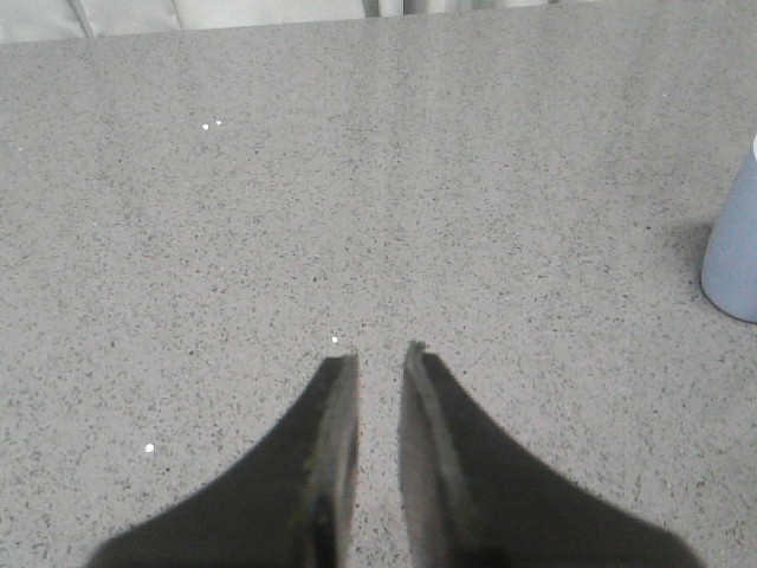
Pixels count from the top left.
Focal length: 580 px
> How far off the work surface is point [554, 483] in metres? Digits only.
0.22
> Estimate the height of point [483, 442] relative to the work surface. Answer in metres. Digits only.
0.21
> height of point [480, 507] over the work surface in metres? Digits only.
0.23
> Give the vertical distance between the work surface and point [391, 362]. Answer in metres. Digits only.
0.00
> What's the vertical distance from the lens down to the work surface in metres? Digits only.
0.29
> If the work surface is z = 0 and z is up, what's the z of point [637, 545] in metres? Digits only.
0.23
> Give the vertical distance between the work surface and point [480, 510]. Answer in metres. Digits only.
0.23
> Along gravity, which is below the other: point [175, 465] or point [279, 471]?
point [175, 465]
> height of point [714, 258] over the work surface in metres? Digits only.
0.03
